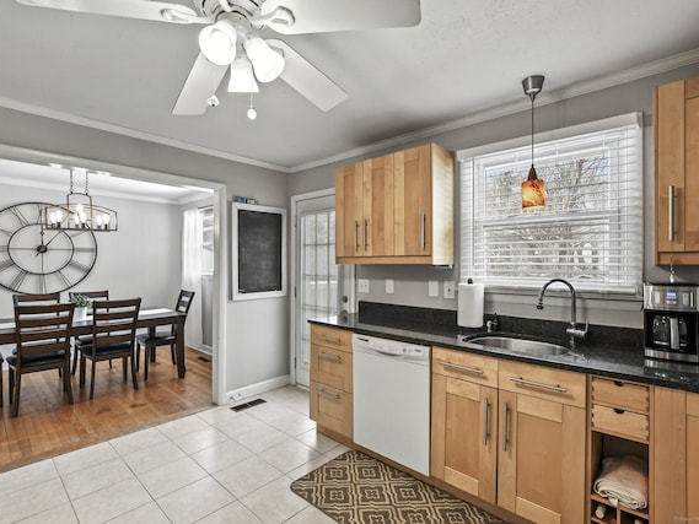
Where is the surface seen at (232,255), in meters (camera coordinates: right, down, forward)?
(-1.18, -0.06, 3.63)

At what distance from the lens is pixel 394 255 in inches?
107

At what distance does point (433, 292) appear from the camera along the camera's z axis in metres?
2.90

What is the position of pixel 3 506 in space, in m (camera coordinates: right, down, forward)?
(-2.00, 1.41, 2.06)

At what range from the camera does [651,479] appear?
1.53m

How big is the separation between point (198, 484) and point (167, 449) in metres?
0.57

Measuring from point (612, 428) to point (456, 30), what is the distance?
1951 mm

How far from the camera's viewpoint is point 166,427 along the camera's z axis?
10.0ft

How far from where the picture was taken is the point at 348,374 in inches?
106

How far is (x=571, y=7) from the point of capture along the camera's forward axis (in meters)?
1.56

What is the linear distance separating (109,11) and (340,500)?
2.53 meters

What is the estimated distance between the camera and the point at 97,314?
3714 millimetres

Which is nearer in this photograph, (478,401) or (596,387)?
(596,387)

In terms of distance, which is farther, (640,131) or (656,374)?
(640,131)

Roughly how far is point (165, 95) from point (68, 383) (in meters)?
3.07

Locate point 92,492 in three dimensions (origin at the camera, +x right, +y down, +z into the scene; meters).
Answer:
(-1.57, 1.41, 2.20)

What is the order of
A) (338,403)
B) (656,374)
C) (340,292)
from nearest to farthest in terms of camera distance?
(656,374), (338,403), (340,292)

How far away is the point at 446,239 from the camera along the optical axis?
104 inches

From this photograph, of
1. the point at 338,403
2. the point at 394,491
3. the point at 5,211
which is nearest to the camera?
the point at 394,491

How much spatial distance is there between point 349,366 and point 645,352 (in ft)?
5.71

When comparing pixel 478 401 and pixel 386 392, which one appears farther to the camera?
pixel 386 392

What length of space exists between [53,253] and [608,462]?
6.59 metres

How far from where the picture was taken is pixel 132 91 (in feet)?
7.43
